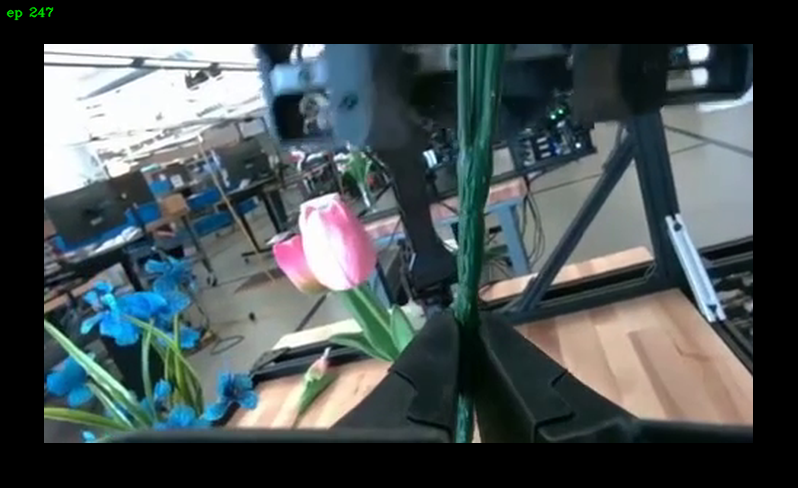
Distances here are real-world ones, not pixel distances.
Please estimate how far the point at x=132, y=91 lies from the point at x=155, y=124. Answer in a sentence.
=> Measured point to point, the point at x=132, y=91 and the point at x=155, y=124 are 0.38 metres apart.
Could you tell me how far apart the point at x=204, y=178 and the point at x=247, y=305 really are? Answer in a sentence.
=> Between the point at x=204, y=178 and the point at x=247, y=305, the distance is 1.61 metres.
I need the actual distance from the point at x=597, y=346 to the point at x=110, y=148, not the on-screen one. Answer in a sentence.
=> The real-world distance between the point at x=597, y=346 and the point at x=110, y=148 is approximately 5.66 metres.
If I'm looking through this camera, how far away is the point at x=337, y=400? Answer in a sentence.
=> In camera coordinates, the point at x=337, y=400 has a depth of 0.73 metres.
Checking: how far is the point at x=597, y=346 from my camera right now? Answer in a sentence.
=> Relative to the camera, the point at x=597, y=346 sits at a depth of 0.62 metres.
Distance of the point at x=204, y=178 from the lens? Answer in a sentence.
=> The point at x=204, y=178 sits 5.52 metres from the camera.
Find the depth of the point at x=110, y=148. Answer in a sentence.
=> Measured from the camera, the point at x=110, y=148 is 5.10 metres away.
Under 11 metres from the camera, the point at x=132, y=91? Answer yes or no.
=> yes
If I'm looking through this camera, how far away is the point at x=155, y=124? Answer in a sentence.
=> Along the camera's viewing axis, the point at x=155, y=124 is 5.24 metres out.
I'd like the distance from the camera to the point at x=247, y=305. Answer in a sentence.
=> The camera sees the point at x=247, y=305 at a depth of 4.99 metres.
